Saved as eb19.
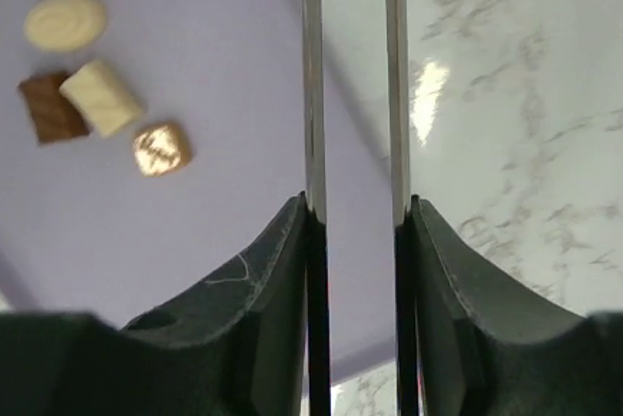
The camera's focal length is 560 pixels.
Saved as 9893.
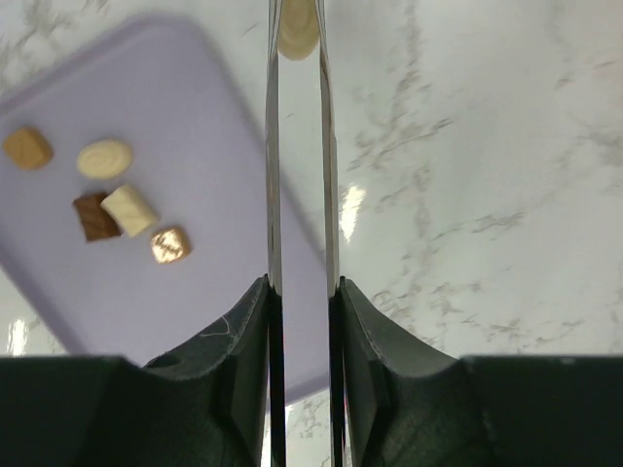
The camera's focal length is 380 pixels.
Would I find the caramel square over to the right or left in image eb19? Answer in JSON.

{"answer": "left"}

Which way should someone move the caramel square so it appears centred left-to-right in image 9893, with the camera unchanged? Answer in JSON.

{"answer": "right"}

